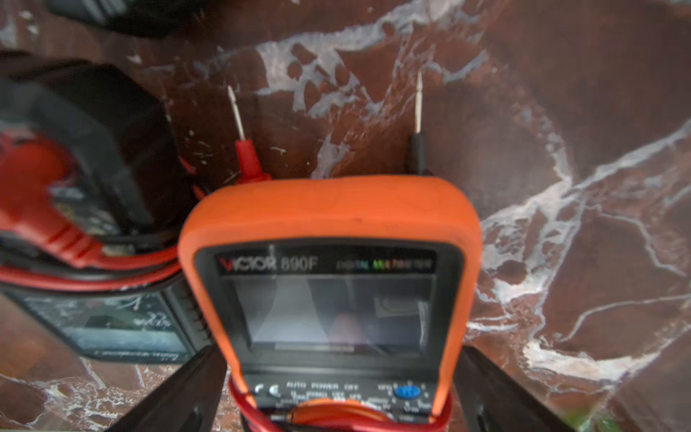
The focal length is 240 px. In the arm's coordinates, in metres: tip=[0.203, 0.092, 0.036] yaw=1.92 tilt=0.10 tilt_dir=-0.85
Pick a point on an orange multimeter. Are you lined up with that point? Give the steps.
Orange multimeter: at (332, 270)
Going straight down, the gripper lands at: (339, 355)
Offset right in the picture: about -0.001 m
Offset up in the picture: about 0.049 m
Picture right, in the arm's axes = (cos(yaw), sin(yaw)) = (cos(1.92), sin(1.92)) = (-0.342, 0.940)
Picture up, in the arm's axes = (-sin(yaw), cos(yaw)) = (-0.940, -0.342)
Move = offset right * picture right + offset up * picture up = -0.001 * (-0.342, 0.940) + 0.049 * (-0.940, -0.342) = (-0.046, -0.018) m
Target = tip + move = (0.203, 0.092) + (-0.046, -0.018) = (0.157, 0.074) m
Distance to move = sqrt((-0.046)^2 + (-0.018)^2) = 0.049 m
Lined up (within 0.02 m)? 0.049 >= 0.02, so no
